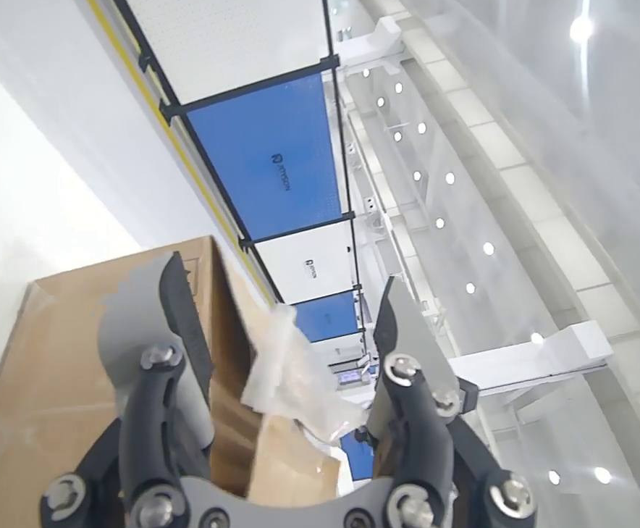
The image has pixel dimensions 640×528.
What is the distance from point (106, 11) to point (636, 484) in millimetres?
7116

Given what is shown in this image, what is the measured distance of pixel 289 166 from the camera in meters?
2.73

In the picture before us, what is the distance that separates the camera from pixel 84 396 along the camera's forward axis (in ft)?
0.62

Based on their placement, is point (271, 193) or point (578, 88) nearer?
point (271, 193)

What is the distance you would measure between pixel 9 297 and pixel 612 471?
667.6 cm

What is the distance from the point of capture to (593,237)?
5.12 meters

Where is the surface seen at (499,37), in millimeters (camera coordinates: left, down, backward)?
(-2951, -3755, -5933)

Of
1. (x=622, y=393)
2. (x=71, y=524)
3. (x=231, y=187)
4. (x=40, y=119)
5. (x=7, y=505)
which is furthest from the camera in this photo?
(x=622, y=393)

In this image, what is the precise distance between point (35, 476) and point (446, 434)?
0.728ft

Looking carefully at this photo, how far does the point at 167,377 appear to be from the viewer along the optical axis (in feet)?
0.26

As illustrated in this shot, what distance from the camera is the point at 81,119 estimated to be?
1315 mm

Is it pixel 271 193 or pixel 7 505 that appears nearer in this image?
pixel 7 505

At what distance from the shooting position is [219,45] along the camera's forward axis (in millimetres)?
1964

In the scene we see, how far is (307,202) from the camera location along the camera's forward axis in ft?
10.11

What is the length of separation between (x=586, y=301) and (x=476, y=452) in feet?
19.64

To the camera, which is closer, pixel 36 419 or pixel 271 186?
pixel 36 419

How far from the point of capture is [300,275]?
3925 mm

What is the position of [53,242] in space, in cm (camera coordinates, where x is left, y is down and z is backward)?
(24.6, -2.1, -29.4)

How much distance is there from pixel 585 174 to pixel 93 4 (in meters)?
5.98

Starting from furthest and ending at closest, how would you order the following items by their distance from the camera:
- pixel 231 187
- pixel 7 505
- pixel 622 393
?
pixel 622 393
pixel 231 187
pixel 7 505

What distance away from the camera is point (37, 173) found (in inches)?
11.57

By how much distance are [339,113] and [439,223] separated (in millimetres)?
5335

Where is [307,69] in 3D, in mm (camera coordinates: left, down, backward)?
(81, -1205, -2180)
